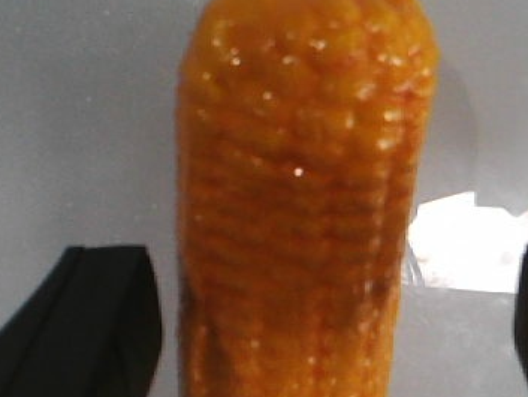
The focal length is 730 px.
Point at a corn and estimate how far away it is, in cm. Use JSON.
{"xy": [305, 86], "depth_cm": 10.6}
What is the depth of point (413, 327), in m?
0.16
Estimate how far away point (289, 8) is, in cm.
10.8
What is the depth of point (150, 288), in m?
0.11
